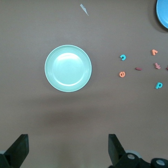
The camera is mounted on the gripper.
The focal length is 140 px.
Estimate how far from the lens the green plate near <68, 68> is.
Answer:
about 59.2 cm
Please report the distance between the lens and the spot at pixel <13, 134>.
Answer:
about 60.6 cm
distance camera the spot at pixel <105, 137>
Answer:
about 66.3 cm
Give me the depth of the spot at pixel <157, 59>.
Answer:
about 64.0 cm
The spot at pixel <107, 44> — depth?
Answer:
about 60.3 cm
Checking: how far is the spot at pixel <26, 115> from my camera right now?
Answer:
about 60.1 cm
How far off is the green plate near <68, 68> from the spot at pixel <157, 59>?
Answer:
about 41.2 cm
